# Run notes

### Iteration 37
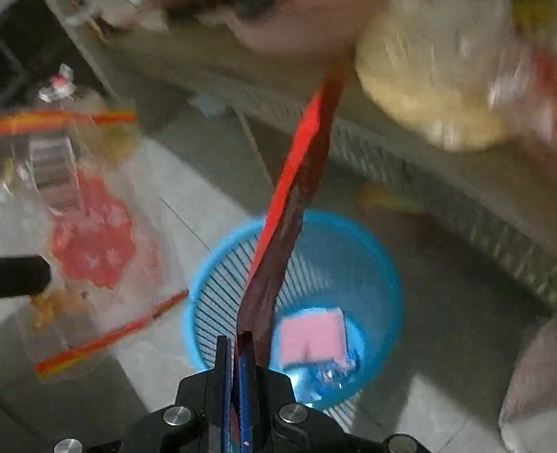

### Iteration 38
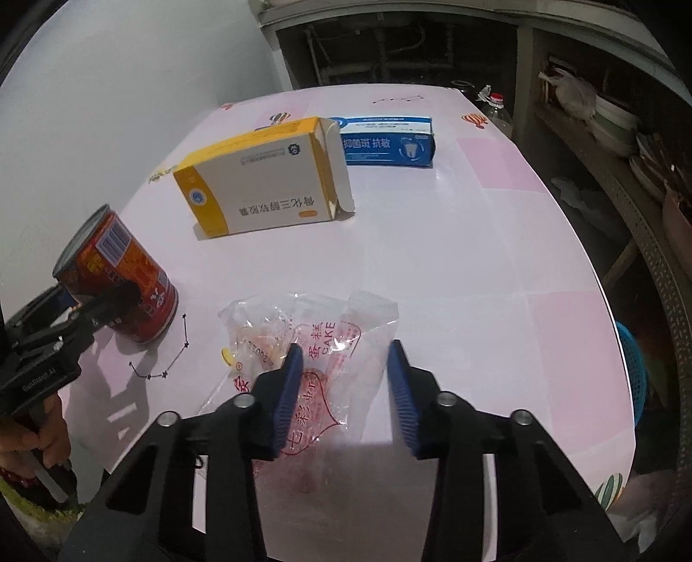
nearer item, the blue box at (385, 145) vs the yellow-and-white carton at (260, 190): yellow-and-white carton
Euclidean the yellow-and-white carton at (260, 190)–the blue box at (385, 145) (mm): 118
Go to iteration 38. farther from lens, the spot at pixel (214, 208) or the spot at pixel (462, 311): spot at pixel (214, 208)
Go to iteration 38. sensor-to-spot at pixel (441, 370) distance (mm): 122
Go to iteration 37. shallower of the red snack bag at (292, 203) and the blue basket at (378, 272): red snack bag
